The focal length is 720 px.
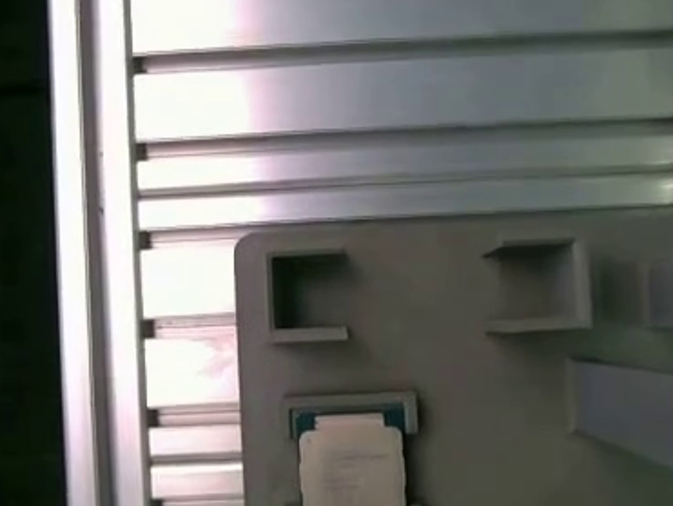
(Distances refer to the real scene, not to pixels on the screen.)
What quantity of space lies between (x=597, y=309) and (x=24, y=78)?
109.7cm

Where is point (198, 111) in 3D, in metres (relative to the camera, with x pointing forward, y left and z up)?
(0.327, 0.062, 0.063)

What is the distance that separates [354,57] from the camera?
1.085ft

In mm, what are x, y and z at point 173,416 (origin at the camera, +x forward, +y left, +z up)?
(316, 73, -73)

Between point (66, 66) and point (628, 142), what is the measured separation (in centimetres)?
25.5

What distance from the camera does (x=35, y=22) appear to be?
1.175 metres

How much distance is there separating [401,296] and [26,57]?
1.063 meters

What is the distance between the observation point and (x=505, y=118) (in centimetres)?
32.7

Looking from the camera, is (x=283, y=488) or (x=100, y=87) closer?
(x=283, y=488)

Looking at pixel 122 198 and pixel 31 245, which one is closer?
pixel 122 198

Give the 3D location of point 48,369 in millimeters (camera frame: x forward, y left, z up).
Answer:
(1128, 462, -186)

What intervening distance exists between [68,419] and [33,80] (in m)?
0.996

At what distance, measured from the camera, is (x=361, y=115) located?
327mm

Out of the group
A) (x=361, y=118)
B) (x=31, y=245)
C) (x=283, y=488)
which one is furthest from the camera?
(x=31, y=245)

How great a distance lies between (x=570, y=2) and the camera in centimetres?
33.2

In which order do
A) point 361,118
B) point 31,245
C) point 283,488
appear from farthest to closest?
point 31,245 > point 361,118 > point 283,488

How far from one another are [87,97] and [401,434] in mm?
205

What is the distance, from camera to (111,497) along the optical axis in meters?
0.315

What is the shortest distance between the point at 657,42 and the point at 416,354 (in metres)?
0.178

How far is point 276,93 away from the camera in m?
0.328

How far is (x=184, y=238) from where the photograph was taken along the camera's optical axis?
32.6 cm

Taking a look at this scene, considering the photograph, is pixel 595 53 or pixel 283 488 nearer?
pixel 283 488

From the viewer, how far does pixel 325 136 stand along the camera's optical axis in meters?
0.327
